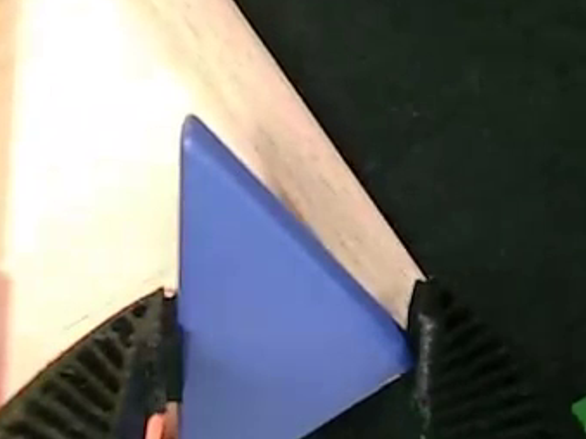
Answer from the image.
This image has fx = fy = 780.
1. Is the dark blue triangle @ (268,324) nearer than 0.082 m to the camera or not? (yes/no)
no
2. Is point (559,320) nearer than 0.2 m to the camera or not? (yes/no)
yes
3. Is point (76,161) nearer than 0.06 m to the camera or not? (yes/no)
no
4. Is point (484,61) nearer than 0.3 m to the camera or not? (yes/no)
yes
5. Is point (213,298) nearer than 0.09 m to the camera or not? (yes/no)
no
